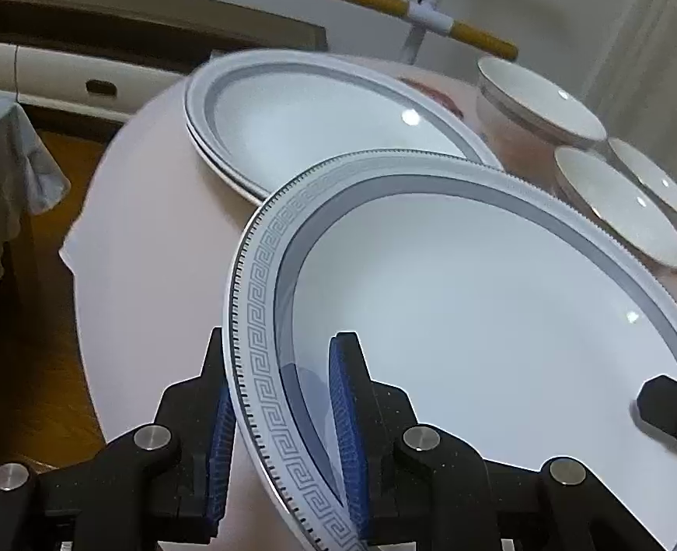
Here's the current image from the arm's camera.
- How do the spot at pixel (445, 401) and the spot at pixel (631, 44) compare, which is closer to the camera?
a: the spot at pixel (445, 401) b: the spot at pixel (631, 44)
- a
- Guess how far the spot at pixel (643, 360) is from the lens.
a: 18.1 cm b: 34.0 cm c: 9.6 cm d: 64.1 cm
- a
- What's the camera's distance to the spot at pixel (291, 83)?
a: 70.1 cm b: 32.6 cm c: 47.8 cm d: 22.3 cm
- b
